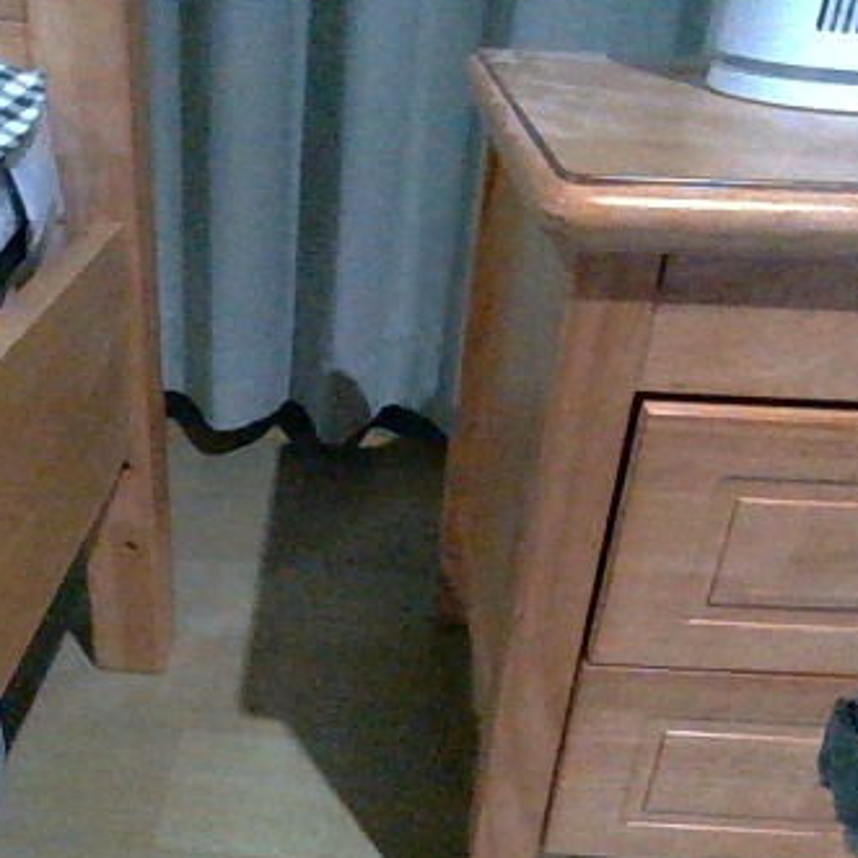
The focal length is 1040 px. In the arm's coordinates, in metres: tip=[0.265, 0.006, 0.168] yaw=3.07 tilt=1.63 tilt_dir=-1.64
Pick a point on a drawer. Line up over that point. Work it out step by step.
Drawer: at (791, 540)
Where the gripper would land: below the picture
Gap right in the picture ≈ 0.208 m
Gap up in the picture ≈ 0.322 m
Picture right, in the arm's axes = (cos(yaw), sin(yaw)) = (cos(3.07), sin(3.07)) = (-0.997, 0.072)
Picture up, in the arm's axes = (-sin(yaw), cos(yaw)) = (-0.072, -0.997)
Move = gap right × picture right + gap up × picture up = 0.208 × (-0.997, 0.072) + 0.322 × (-0.072, -0.997) = (-0.231, -0.306) m
Target = tip + move = (0.265, 0.006) + (-0.231, -0.306) = (0.034, -0.300) m
Distance to move = √((-0.231)² + (-0.306)²) = 0.383 m
Lined up before the move (within 0.02 m)? 0.383 ≥ 0.02, so no
